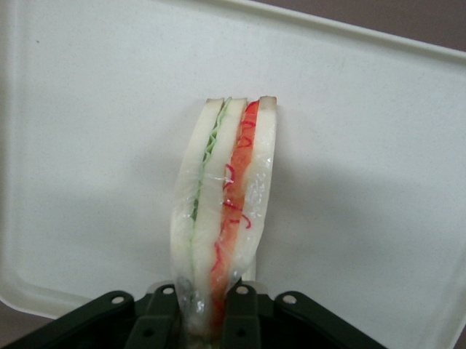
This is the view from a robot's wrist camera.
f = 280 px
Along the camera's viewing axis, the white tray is 20 centimetres out.
